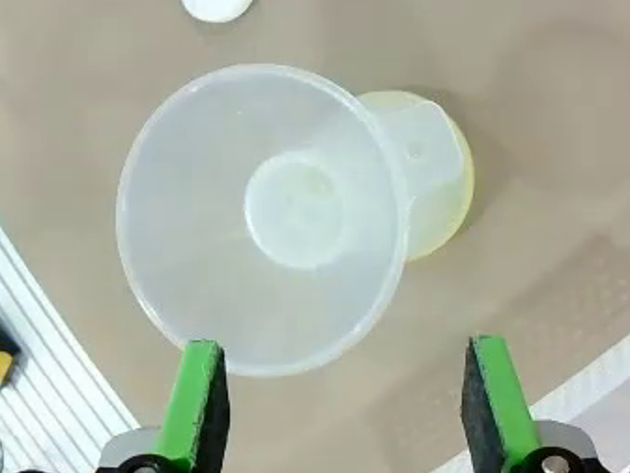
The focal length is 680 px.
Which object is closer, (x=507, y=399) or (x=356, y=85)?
(x=507, y=399)

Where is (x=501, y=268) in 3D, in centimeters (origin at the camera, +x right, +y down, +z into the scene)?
(11.5, 2.0, 40.7)

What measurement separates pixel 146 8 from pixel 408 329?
11.33 inches

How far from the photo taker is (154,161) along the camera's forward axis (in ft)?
0.747

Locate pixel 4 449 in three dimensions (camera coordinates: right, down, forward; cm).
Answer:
(-39.5, 27.5, 77.8)

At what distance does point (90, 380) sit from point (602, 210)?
0.562 meters

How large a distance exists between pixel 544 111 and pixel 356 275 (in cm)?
20.7

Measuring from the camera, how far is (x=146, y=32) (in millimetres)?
460

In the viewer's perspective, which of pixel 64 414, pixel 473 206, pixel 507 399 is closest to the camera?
pixel 507 399

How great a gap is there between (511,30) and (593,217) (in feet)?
0.400

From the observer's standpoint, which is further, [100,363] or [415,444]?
[100,363]

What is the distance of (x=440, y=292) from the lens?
1.382 ft

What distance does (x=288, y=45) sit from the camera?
427 mm

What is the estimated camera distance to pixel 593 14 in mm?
362

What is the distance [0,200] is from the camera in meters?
0.532

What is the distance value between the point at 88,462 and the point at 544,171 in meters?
0.611

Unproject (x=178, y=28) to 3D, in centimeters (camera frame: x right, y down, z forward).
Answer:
(-9.5, -14.4, 45.1)

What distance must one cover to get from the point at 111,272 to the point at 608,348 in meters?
0.358

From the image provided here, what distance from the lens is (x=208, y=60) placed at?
0.447 m

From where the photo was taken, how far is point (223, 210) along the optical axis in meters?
0.259

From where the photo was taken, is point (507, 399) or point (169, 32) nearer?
point (507, 399)

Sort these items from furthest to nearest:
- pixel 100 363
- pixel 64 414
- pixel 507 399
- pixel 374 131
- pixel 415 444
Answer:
1. pixel 64 414
2. pixel 100 363
3. pixel 415 444
4. pixel 374 131
5. pixel 507 399

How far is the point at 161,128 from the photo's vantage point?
0.728 ft
